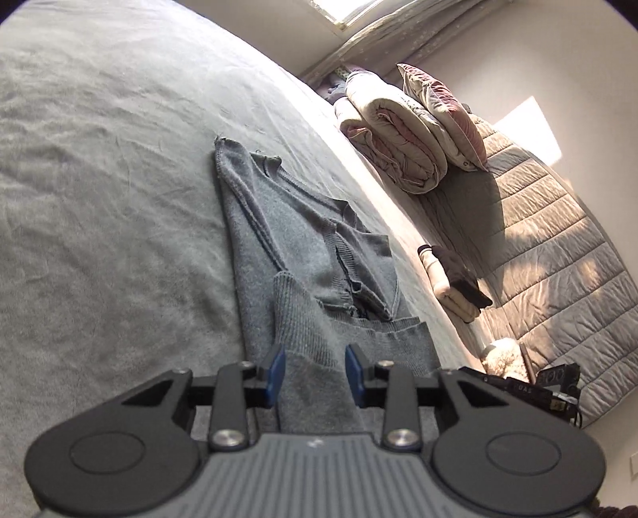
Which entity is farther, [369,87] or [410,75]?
[410,75]

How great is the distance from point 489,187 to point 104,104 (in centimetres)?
139.5

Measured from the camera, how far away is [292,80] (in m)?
1.107

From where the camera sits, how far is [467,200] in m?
1.179

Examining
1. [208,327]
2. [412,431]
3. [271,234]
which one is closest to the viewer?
[412,431]

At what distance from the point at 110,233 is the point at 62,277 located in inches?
1.96

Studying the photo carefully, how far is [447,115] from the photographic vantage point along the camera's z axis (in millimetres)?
987

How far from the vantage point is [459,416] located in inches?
2.65

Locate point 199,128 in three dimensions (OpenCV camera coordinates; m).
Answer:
(-0.145, -0.193, 0.323)

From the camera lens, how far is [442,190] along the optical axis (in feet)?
4.189

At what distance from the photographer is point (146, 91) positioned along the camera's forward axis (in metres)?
0.282

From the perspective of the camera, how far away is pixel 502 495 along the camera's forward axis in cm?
3.8

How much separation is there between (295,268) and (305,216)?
0.109 metres

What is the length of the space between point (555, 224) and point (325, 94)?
167.6 centimetres

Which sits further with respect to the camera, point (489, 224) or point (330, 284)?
point (489, 224)

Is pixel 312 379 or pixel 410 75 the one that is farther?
pixel 410 75

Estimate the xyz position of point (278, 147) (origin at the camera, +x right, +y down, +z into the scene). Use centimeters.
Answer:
(-6.1, -22.6, 46.9)

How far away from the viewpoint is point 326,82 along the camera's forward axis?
194.6 cm

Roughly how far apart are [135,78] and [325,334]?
0.401 metres

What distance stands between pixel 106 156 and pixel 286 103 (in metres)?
0.681

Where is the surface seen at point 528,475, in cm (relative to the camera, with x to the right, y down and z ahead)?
(4.6, 4.2, 4.1)

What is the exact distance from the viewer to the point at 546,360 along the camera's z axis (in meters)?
0.730

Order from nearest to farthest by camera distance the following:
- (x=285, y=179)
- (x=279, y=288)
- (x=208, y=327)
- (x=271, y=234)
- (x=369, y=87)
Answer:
(x=208, y=327), (x=279, y=288), (x=271, y=234), (x=285, y=179), (x=369, y=87)
